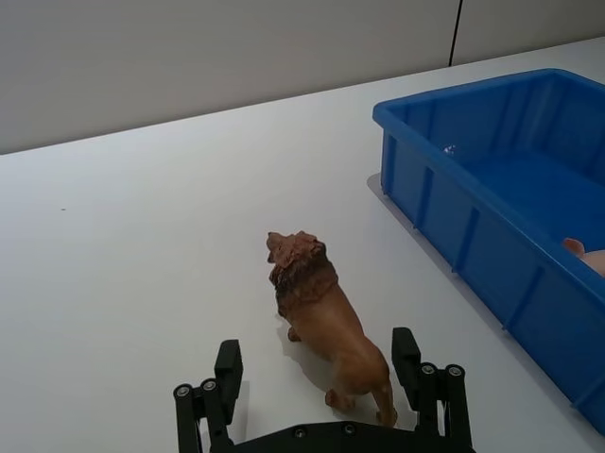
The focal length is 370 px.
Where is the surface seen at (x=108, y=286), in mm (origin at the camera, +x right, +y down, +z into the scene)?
(-132, 44, 250)

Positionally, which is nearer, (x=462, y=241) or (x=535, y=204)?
(x=462, y=241)

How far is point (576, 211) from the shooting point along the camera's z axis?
0.917ft

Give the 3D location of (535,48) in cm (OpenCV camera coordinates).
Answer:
(36.3, -27.1, 57.8)

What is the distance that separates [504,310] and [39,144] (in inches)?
18.89

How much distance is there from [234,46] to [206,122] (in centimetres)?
9.4

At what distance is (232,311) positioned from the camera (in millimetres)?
231

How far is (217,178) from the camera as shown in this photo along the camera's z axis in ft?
1.13

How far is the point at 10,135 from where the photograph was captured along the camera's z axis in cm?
40.1

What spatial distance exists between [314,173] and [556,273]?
0.22 meters

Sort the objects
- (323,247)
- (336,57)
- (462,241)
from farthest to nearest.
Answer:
(336,57)
(462,241)
(323,247)

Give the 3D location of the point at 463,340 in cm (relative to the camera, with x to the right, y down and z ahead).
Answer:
(9.0, 6.8, 20.9)

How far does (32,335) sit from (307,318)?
177 mm

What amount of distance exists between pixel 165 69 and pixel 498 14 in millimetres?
461

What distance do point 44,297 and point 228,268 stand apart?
12.1 centimetres

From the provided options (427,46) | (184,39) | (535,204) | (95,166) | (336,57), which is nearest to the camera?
(535,204)

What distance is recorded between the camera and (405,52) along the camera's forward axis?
0.51 metres

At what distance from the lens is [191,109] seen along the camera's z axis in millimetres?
457

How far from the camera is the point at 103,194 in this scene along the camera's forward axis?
33.1 centimetres

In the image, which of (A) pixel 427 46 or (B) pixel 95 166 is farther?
(A) pixel 427 46

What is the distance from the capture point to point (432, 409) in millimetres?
145

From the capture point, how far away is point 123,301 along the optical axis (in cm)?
24.0

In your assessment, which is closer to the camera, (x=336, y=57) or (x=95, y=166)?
(x=95, y=166)
